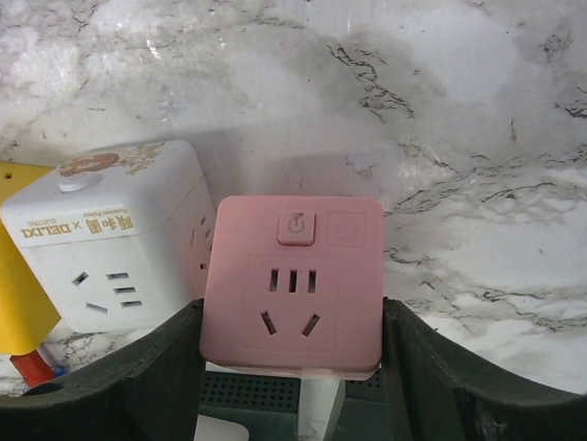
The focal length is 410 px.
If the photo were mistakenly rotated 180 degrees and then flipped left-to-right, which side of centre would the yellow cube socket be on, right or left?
left
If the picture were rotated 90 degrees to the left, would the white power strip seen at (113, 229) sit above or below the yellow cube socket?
above
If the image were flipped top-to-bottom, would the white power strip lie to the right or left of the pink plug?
left
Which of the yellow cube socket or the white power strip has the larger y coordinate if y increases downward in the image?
the yellow cube socket
